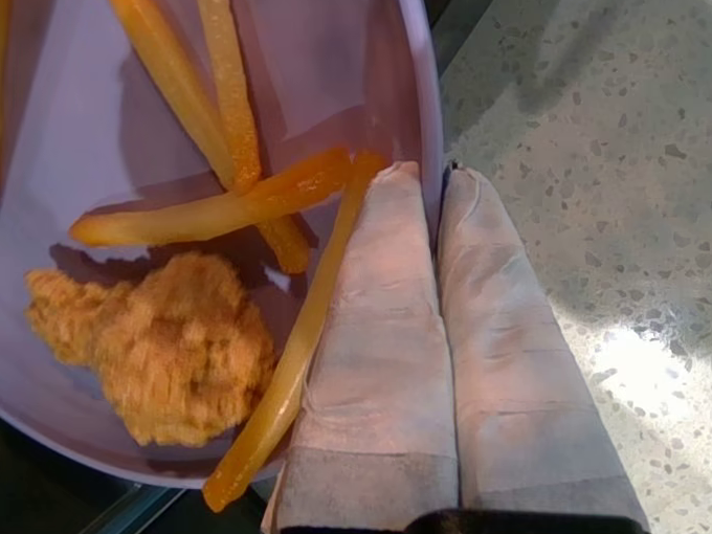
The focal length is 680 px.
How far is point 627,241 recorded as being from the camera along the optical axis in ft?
0.611

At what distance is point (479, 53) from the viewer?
18.6 cm

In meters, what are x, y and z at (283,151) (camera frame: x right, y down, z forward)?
(-0.018, -0.028, 0.163)

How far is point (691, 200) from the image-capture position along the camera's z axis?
17.4 cm

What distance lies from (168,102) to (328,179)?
57mm

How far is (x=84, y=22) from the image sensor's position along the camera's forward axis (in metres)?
0.178

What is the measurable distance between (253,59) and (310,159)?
0.092 feet

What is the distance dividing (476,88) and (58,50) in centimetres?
11.8

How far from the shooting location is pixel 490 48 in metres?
0.184

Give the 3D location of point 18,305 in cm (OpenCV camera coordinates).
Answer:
(-10.1, 1.1, 20.1)

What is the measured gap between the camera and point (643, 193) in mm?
179

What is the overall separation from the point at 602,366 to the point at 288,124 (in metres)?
0.120

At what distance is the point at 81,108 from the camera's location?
18.9 cm

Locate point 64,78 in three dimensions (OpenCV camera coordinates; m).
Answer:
(-0.083, -0.054, 0.187)

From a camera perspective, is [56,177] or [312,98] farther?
[56,177]

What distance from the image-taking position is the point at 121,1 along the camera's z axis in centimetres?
16.5

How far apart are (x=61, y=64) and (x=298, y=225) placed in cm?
8.7

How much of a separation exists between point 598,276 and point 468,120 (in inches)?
2.31

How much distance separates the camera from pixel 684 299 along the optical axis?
0.186m
